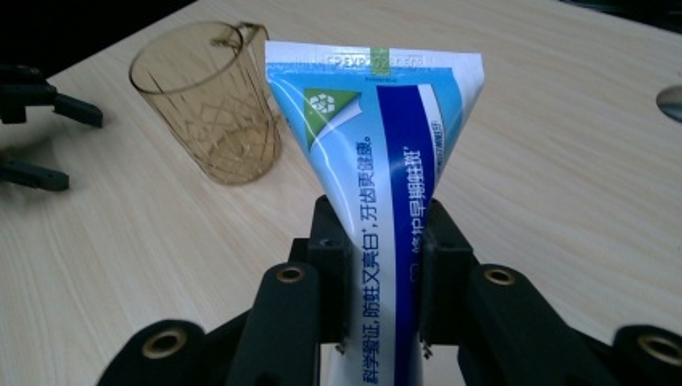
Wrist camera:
Camera distance of the glossy flat-crimped toothpaste tube at x=378, y=153? (Unit: inches) Round it. Digits only.
Answer:
3
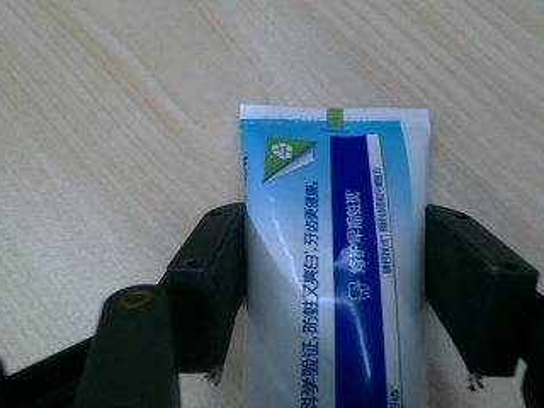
Camera distance of the toothpaste tube at x=334, y=255? (Unit: inches) Round it. Digits only.
Answer:
4
